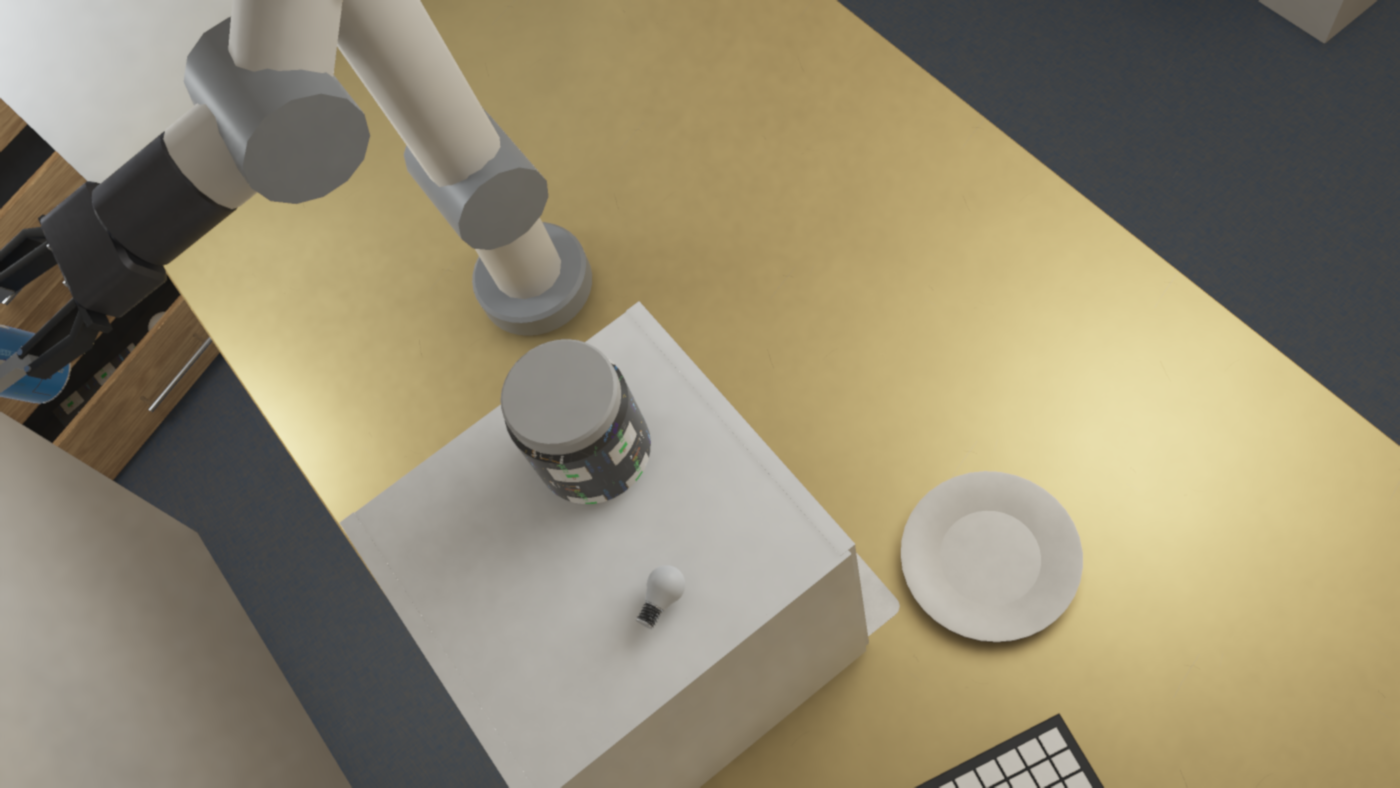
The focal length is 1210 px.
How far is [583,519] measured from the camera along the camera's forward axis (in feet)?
2.768

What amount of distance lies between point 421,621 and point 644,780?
0.205m

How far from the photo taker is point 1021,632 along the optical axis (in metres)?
1.013

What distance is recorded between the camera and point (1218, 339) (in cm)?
111.2

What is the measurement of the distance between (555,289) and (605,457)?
0.457 meters

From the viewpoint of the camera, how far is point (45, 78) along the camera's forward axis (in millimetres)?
1271

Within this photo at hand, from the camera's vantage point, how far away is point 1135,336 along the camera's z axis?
1.127 metres

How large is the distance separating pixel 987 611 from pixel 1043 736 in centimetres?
11.2

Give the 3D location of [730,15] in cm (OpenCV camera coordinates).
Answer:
(3.5, -43.2, 137.6)

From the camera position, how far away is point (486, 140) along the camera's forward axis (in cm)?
101.9

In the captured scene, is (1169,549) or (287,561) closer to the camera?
(1169,549)

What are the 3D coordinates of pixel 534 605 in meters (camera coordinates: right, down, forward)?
(-0.113, 0.144, 0.822)

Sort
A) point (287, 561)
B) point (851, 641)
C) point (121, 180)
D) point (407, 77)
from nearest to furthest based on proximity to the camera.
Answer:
point (121, 180), point (407, 77), point (851, 641), point (287, 561)

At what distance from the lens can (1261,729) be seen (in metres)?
0.964

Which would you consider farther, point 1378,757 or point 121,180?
point 1378,757

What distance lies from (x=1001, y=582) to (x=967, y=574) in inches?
1.16

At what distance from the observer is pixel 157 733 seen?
50.82 inches
